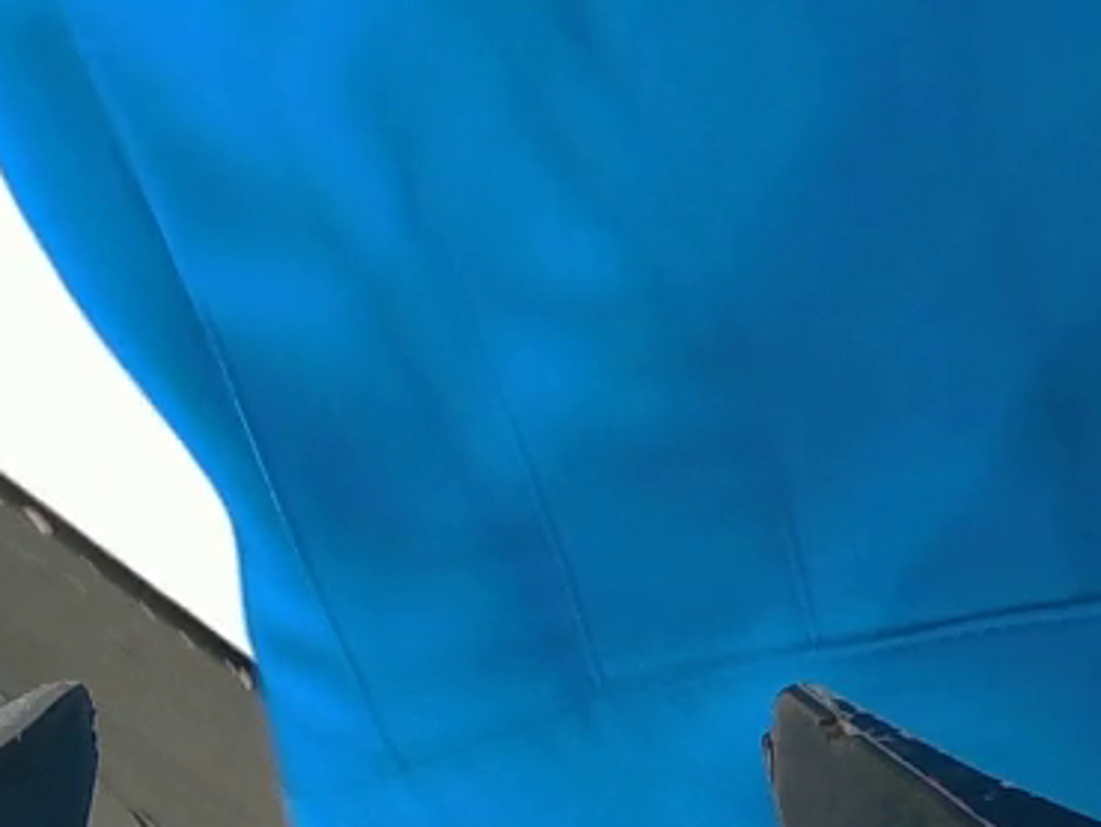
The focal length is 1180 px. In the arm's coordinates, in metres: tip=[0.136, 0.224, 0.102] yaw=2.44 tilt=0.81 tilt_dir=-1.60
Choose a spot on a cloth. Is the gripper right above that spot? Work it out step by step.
Cloth: pixel (694, 278)
Where the gripper would land: (655, 560)
Gap right in the picture ~ 0.006 m
Gap up in the picture ~ 0.050 m
Picture right, in the arm's axes = (cos(yaw), sin(yaw)) = (cos(2.44), sin(2.44)) = (-0.764, 0.645)
Picture up, in the arm's axes = (-sin(yaw), cos(yaw)) = (-0.645, -0.764)
Move = gap right * picture right + gap up * picture up = 0.006 * (-0.764, 0.645) + 0.050 * (-0.645, -0.764) = (-0.037, -0.034) m
New position = tip + move = (0.136, 0.224) + (-0.037, -0.034) = (0.099, 0.190) m
Length of the move = sqrt((-0.037)**2 + (-0.034)**2) = 0.050 m
Lined up (within 0.02 m)? 0.050 >= 0.02, so no
